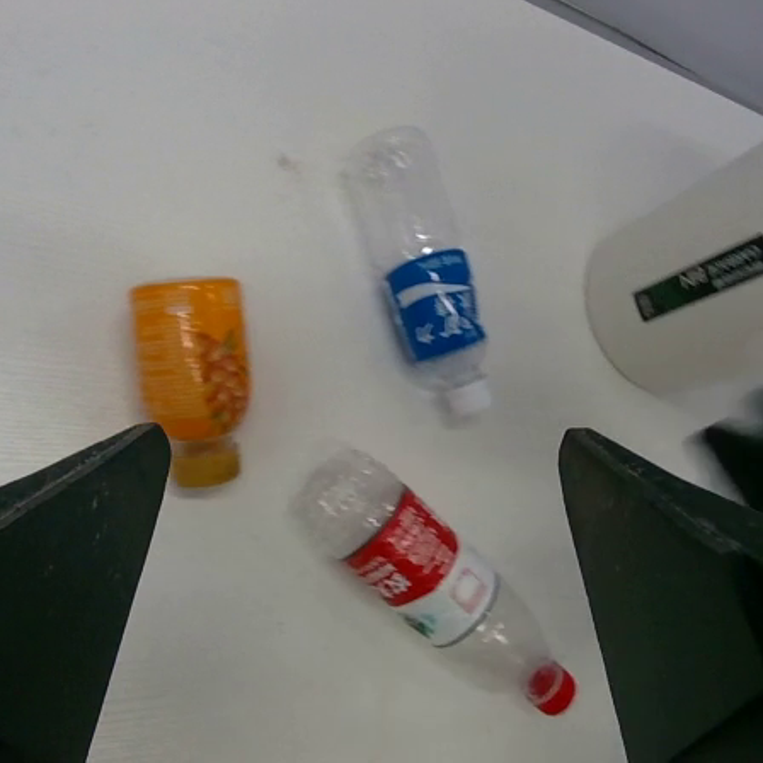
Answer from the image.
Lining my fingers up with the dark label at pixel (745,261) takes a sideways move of 10 in to the right.
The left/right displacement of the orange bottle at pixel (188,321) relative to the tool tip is 4 in to the left.
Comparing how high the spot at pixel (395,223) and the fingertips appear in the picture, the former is higher.
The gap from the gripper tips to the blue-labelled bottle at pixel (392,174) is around 14 in.
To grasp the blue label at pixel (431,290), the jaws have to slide right.
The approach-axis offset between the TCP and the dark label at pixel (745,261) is 10 in.
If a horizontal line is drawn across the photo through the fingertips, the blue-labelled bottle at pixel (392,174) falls above it.
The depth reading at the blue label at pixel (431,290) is 18 in.
